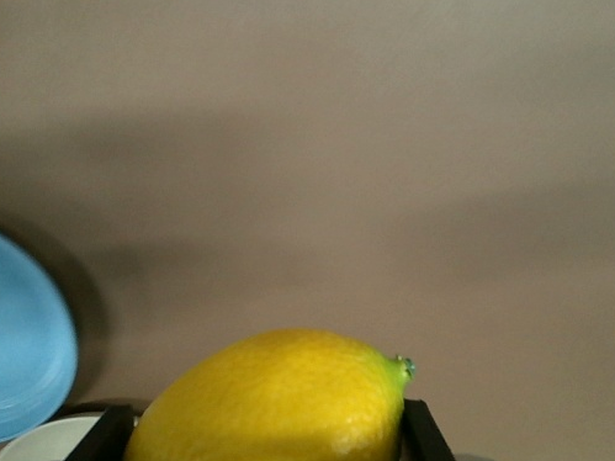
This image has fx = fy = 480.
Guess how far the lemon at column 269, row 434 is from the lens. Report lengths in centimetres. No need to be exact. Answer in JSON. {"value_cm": 12}
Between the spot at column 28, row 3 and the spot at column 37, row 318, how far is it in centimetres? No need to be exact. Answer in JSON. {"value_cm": 21}
